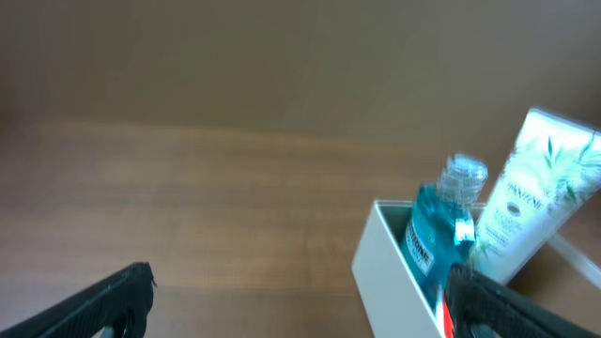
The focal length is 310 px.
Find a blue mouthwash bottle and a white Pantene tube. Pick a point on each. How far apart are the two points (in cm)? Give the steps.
Blue mouthwash bottle: pixel (437, 240), depth ~ 25.7 cm
White Pantene tube: pixel (549, 178), depth ~ 26.2 cm
Offset in the image plane ~ 11.4 cm
Depth offset = 26.2 - 25.7 = 0.5 cm
Distance = sqrt(offset in the image plane**2 + depth offset**2) = sqrt(11.4**2 + 0.5**2) = 11.4 cm
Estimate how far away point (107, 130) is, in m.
0.562
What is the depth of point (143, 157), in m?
0.503
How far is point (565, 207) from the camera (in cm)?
25.7
